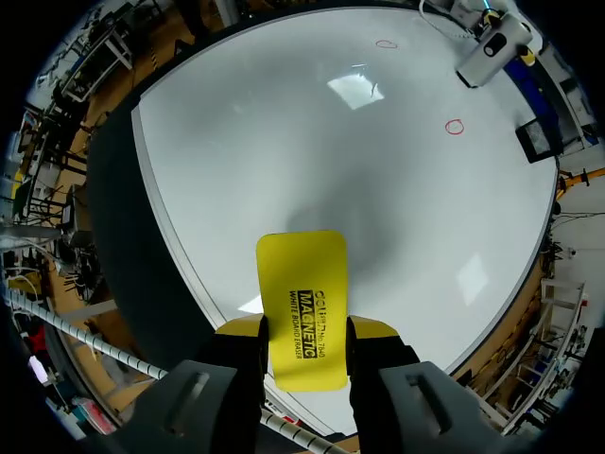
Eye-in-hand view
Relative to the camera, the spot at (291, 304) sits at a depth of 0.096 meters.
From the lens, the spot at (154, 241) is about 0.167 meters away.
From the camera's viewpoint, the closer of the spot at (467, 299) and the spot at (337, 373) is the spot at (337, 373).
The distance from the camera to the spot at (308, 242) is 0.095 meters.
